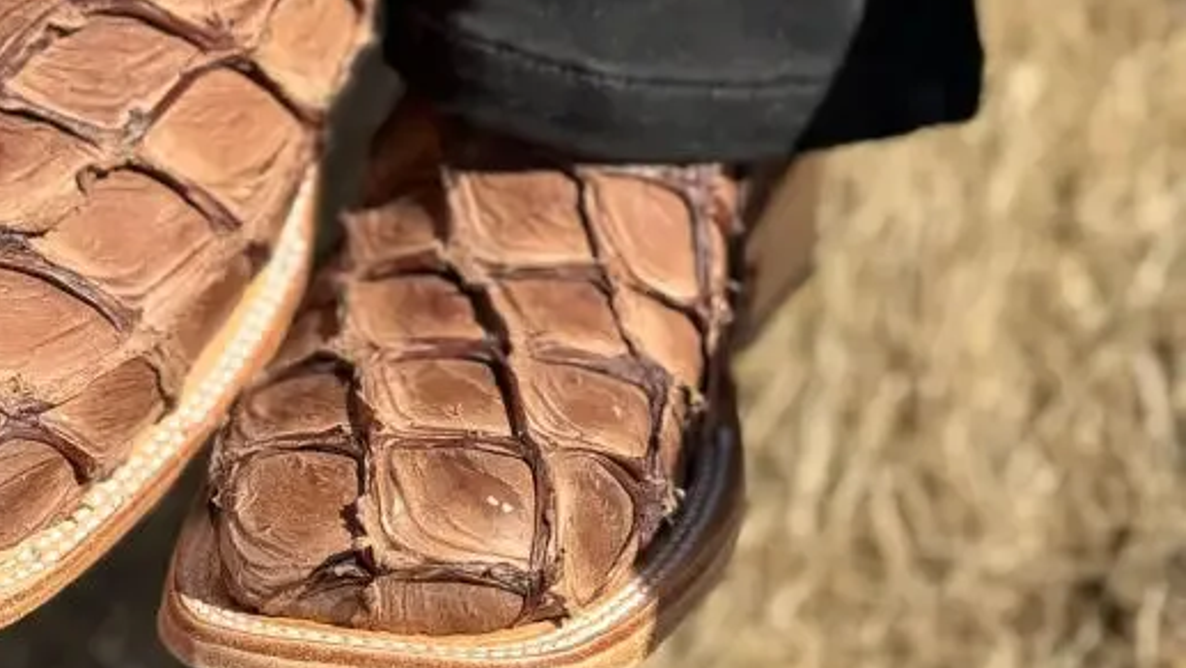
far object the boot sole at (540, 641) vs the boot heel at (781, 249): boot heel
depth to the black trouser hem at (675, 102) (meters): 0.609
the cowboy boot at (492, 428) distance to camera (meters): 0.583
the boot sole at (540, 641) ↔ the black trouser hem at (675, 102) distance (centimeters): 12.0
